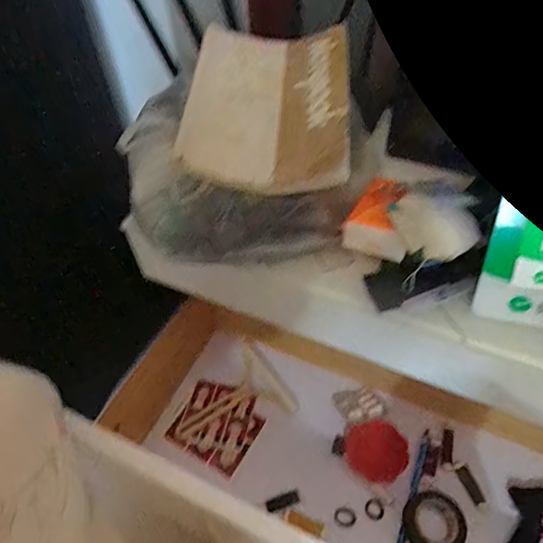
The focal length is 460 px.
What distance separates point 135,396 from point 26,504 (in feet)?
0.85

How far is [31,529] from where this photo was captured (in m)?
0.32

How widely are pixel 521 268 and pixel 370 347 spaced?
152 mm

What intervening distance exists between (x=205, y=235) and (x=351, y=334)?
0.552 feet

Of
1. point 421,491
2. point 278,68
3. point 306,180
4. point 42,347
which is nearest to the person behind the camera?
point 306,180

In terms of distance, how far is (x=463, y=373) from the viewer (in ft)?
1.35

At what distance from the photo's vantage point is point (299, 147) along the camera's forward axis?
0.36m

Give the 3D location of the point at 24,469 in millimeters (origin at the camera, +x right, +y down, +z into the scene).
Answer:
(-171, 137, 316)

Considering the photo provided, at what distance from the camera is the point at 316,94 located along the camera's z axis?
397mm

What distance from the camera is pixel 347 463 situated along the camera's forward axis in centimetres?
53.9

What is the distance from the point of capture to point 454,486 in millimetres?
516

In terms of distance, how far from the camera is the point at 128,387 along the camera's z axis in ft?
1.87

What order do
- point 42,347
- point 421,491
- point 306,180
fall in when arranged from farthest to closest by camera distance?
point 42,347
point 421,491
point 306,180

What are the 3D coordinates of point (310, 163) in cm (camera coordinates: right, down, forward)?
(3.0, -8.4, 35.5)

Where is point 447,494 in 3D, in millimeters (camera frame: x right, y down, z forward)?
(197, 250, 511)

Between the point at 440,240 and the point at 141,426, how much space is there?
0.43 meters

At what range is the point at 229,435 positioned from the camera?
0.57 meters

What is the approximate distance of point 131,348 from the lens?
0.64 meters

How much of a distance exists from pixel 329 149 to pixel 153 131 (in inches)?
5.82

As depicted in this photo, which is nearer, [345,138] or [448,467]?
[345,138]

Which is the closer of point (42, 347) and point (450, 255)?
point (450, 255)

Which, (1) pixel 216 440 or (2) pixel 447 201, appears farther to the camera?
(1) pixel 216 440

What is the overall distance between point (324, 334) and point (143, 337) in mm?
303
